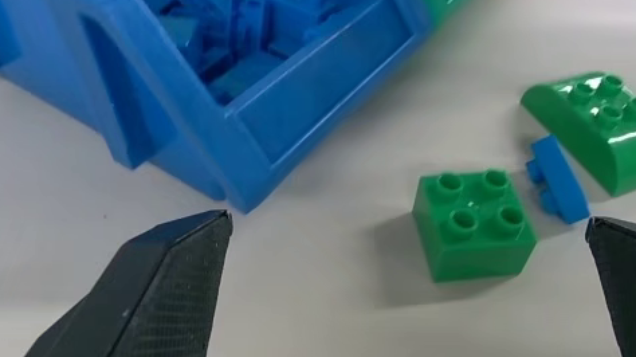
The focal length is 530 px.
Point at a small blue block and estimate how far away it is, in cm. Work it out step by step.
Position in the image: (564, 197)
Edges: (534, 142), (574, 222)
Apparent size = √((574 - 534)² + (222 - 142)²) = 89 px
Real size ≈ 3.4 cm
Distance from the camera = focal length × real size / apparent size = 530 × 3.4 / 89 = 20.2 cm
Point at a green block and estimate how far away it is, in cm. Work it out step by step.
Position in the image: (477, 234)
Edges: (419, 230), (527, 220)
Apparent size = √((527 - 419)² + (230 - 220)²) = 108 px
Real size ≈ 3.7 cm
Distance from the camera = focal length × real size / apparent size = 530 × 3.7 / 108 = 18.2 cm
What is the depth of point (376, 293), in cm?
17.8
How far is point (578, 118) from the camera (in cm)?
21.8
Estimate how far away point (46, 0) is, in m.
0.147
